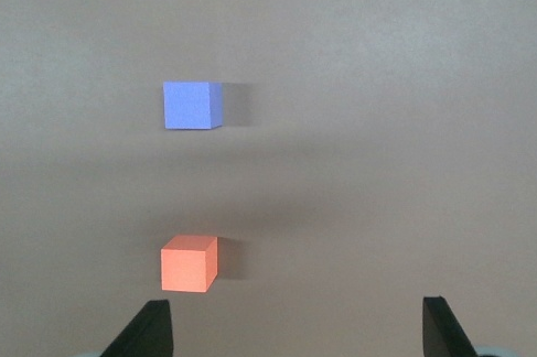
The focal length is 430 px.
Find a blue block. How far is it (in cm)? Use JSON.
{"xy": [192, 101], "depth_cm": 54.7}
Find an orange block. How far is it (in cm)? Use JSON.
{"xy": [189, 256], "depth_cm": 58.1}
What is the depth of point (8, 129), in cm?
62.1
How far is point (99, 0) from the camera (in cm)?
58.7
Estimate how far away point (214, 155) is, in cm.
62.1
